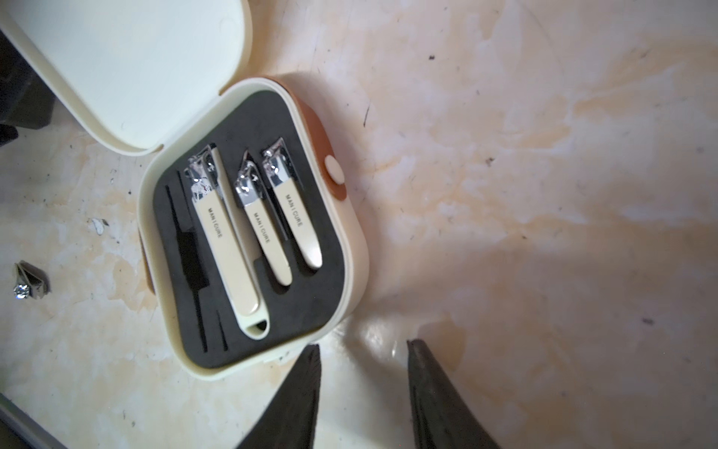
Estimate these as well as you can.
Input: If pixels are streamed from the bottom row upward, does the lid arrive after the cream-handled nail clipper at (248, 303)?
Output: Yes
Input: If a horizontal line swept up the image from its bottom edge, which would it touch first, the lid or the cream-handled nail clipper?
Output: The cream-handled nail clipper
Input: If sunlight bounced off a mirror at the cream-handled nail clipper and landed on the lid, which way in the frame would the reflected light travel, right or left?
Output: Left
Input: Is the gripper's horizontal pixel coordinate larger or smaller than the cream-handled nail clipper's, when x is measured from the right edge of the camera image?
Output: Smaller
